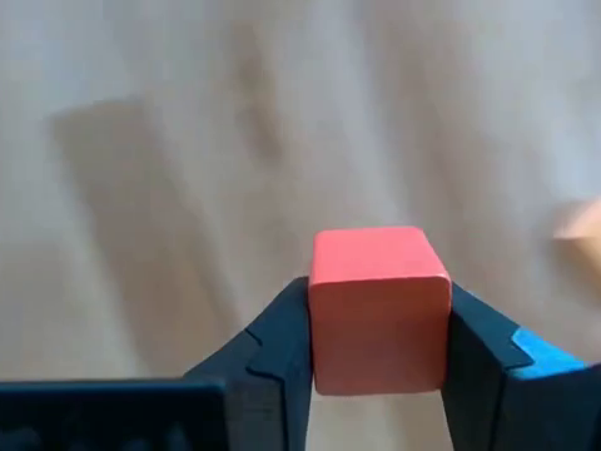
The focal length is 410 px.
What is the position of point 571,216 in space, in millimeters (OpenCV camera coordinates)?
(144, -5, 204)

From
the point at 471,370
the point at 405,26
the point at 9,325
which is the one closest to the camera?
the point at 471,370

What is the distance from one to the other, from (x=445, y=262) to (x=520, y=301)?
0.047 meters

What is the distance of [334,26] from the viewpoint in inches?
7.30

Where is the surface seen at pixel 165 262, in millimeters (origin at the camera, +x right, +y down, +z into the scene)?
(-56, 16, 176)

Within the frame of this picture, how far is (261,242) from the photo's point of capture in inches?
7.15

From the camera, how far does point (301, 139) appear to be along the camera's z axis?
0.184 meters

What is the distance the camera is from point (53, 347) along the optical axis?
0.170 m

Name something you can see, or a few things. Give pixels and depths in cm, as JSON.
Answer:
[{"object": "red cube", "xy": [377, 308], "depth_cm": 8.2}]

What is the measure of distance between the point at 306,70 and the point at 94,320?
0.140 meters

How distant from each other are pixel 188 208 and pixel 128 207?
0.079 feet

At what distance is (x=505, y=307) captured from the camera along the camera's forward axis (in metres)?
0.199

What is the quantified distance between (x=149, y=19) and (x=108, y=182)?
0.231ft

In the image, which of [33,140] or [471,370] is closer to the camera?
[471,370]

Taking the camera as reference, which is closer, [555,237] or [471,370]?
[471,370]

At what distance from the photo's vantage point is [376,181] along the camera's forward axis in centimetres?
18.9

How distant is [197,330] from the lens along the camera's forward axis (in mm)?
178

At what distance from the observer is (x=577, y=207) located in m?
0.204
